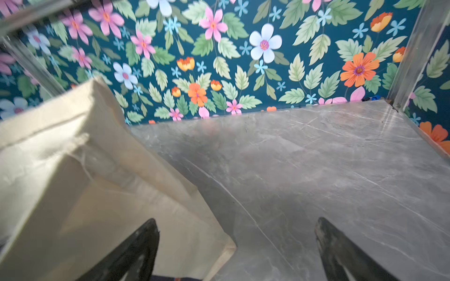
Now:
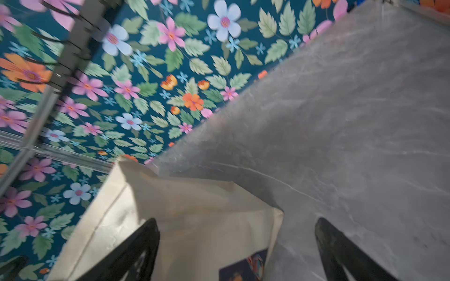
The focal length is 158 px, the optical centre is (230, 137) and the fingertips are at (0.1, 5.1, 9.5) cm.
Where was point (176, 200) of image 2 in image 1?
[135, 153]
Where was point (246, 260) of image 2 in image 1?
[174, 278]
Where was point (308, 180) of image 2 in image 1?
[277, 225]
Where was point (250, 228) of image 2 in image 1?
[197, 243]
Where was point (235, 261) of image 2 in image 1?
[161, 274]
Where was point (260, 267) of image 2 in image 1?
out of view
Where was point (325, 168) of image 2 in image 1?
[299, 221]
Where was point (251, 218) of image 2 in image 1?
[203, 232]
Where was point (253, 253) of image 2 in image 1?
[184, 276]
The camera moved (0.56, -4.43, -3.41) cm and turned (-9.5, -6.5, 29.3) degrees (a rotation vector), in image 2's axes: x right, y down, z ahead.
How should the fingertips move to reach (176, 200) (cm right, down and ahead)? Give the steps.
In image 1: (135, 153)
Lens distortion: small, but non-square pixels can throw off triangulation
Depth ≈ 19.6 cm
Right of the camera ≈ -6.8 cm
Down from the camera ≈ 7.4 cm
From the fingertips = (right, down, depth) − fingertips = (-6.8, 7.4, 19.6) − (0.1, 5.1, 9.5) = (-6.9, 2.3, 10.1) cm
Between the fingers? no
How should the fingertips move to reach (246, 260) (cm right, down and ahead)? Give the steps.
In image 1: (174, 278)
Lens distortion: small, but non-square pixels can throw off triangulation
Depth ≈ 23.1 cm
Right of the camera ≈ 2.3 cm
Down from the camera ≈ 16.8 cm
From the fingertips = (right, down, depth) − fingertips = (2.3, 16.8, 23.1) − (0.1, 5.1, 9.5) = (2.2, 11.7, 13.6) cm
Between the fingers? no
